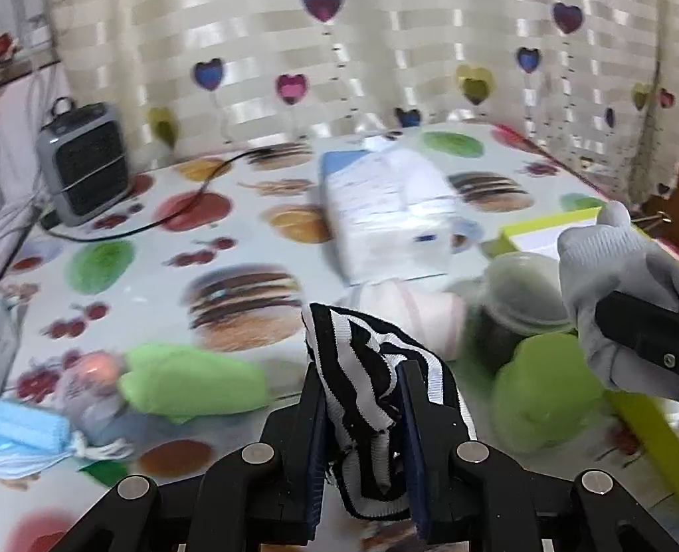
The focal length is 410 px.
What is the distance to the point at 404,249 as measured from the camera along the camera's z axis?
0.302 meters

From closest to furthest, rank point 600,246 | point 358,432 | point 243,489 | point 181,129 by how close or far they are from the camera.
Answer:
1. point 243,489
2. point 358,432
3. point 600,246
4. point 181,129

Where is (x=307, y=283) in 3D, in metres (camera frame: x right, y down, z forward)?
(-0.026, 0.006, 0.330)

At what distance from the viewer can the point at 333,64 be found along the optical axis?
0.561 metres

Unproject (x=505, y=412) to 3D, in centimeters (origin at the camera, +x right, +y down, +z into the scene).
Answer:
(8.7, 7.2, 19.5)

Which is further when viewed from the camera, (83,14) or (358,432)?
(83,14)

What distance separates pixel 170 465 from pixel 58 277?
0.261 metres

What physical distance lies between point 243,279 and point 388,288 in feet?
0.452

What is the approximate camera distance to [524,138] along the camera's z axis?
57.7 cm

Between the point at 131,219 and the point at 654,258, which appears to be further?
the point at 131,219

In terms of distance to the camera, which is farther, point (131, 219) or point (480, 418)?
point (131, 219)

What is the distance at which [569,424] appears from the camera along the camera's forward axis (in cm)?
17.4

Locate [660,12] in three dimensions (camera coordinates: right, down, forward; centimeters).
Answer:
(69.5, -57.6, 54.2)

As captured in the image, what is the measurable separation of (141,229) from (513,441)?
402 millimetres

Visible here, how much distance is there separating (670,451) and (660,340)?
140 mm

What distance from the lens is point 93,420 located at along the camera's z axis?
20.2cm

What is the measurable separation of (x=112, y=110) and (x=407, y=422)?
479mm

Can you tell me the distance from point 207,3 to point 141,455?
51.0 cm

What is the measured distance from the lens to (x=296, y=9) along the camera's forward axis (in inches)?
19.37

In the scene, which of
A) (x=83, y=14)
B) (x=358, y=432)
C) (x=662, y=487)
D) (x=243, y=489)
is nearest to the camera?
(x=243, y=489)

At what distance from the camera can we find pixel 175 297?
32.1 cm

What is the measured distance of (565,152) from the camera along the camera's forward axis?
0.745 metres

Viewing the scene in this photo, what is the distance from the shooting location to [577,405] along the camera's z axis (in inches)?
6.50
